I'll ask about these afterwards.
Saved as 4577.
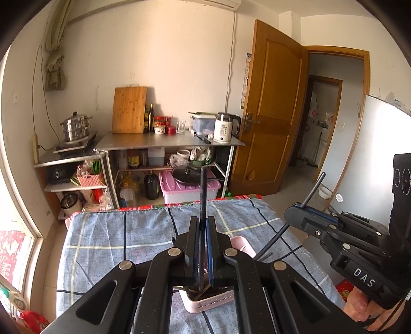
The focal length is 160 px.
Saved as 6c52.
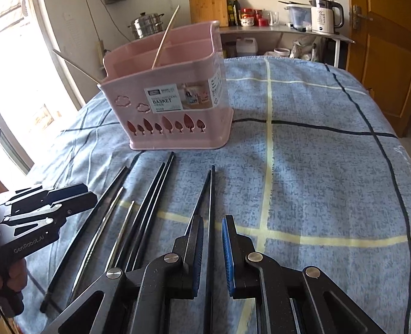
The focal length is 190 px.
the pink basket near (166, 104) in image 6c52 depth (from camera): 195mm
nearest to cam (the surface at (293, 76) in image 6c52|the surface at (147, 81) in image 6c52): The surface at (147, 81) in image 6c52
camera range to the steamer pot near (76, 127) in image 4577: 876mm
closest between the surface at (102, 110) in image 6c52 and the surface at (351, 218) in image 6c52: The surface at (351, 218) in image 6c52
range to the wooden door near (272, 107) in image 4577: 1309mm
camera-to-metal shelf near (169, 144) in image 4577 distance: 1144mm
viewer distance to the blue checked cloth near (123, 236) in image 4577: 415mm
